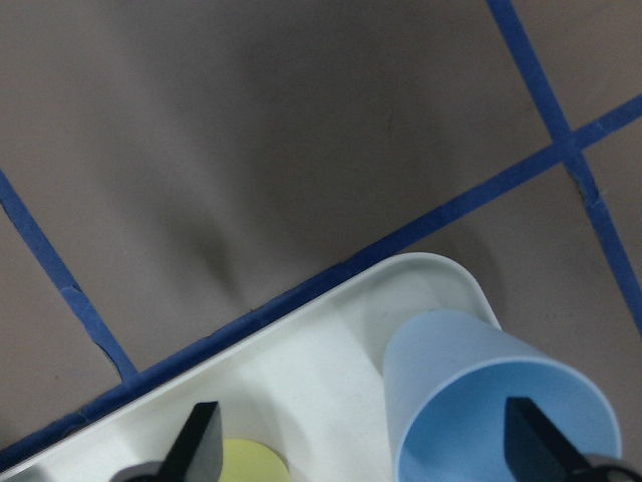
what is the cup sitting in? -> the cup is in the white tray.
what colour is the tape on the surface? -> the tape is dark blue.
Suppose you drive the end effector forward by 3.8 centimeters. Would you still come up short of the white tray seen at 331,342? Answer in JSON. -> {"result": true}
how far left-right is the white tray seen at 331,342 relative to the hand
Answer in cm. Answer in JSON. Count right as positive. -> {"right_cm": -0.9}
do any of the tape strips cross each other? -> yes, they do.
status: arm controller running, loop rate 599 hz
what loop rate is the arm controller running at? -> 599 hz
